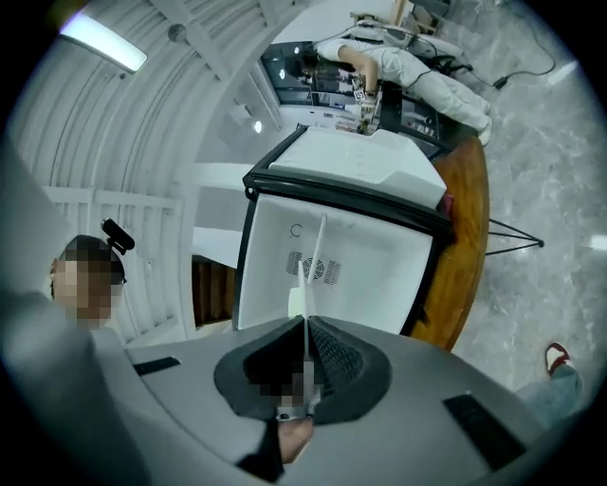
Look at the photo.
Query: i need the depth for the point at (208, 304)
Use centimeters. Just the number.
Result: 312.3
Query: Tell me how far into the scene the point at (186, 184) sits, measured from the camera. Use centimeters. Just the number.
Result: 196.9
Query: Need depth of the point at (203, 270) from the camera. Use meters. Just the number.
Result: 2.857
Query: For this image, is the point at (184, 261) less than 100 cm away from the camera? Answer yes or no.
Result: No.
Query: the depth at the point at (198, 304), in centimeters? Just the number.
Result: 287.9
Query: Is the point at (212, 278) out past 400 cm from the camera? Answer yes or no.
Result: No.
